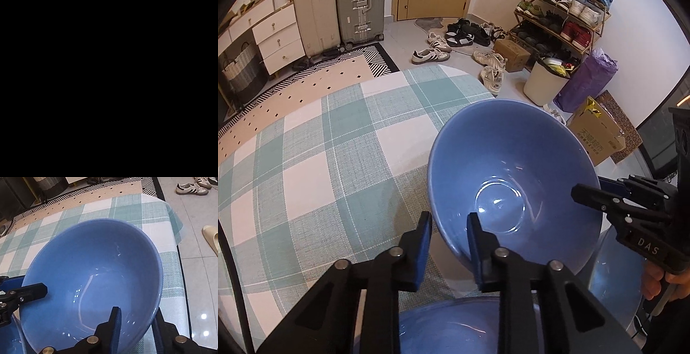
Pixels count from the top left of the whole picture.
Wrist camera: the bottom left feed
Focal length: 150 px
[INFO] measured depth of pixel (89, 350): 6.8 cm.
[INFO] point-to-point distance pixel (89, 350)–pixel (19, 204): 225.8 cm.
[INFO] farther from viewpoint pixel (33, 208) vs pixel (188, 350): Pixel (33, 208).
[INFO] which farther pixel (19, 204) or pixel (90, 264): Pixel (19, 204).
